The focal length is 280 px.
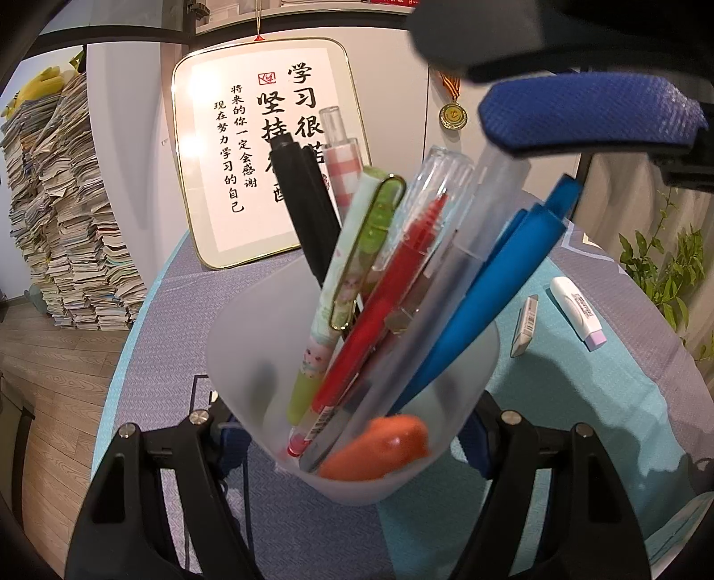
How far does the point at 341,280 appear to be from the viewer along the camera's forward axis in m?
0.07

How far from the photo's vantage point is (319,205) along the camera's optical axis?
0.07 metres

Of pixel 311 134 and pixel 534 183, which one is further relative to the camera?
pixel 534 183

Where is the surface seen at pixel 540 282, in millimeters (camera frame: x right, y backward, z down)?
(179, -226, -9)

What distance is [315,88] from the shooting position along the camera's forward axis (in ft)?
0.74

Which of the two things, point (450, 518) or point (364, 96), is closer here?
point (450, 518)

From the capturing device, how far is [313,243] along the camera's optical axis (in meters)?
0.08

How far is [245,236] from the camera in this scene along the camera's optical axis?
23.6 cm

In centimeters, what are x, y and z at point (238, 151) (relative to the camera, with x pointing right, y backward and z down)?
(-11.2, -21.4, -13.0)

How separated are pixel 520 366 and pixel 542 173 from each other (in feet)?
2.32

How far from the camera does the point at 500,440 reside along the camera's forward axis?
0.213 ft

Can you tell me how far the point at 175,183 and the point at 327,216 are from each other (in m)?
0.57

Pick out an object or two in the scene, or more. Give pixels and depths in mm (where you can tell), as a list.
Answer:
- blue pen [496, 286]: 55 mm
- red pen [393, 286]: 62 mm
- frosted pen cup [286, 339]
- black pen [308, 214]: 76 mm
- pink checked pen [344, 170]: 72 mm
- clear grey pen [451, 286]

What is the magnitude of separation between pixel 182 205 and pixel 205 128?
37.4cm

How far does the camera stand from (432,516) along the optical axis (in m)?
0.09

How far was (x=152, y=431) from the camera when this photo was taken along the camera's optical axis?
2.51 inches

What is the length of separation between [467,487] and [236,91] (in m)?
0.35

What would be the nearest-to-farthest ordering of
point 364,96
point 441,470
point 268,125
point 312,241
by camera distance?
1. point 312,241
2. point 441,470
3. point 268,125
4. point 364,96
